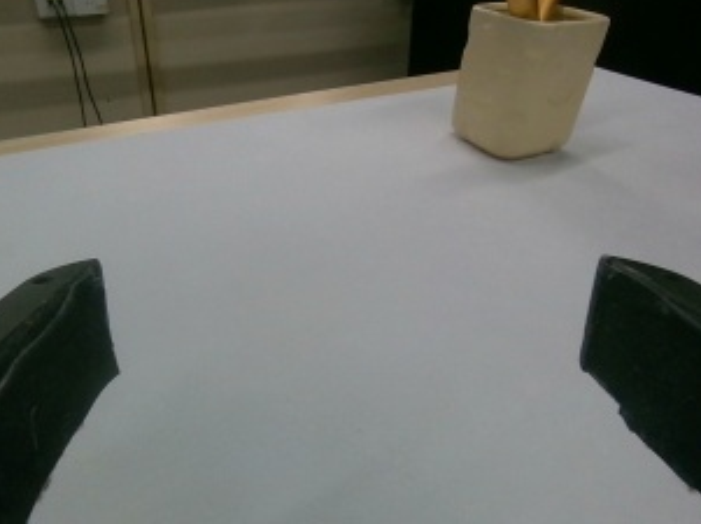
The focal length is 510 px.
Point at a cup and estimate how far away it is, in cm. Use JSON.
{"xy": [527, 75], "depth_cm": 37.6}
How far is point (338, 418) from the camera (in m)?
0.210
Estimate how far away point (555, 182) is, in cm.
39.0
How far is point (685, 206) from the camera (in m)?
0.364
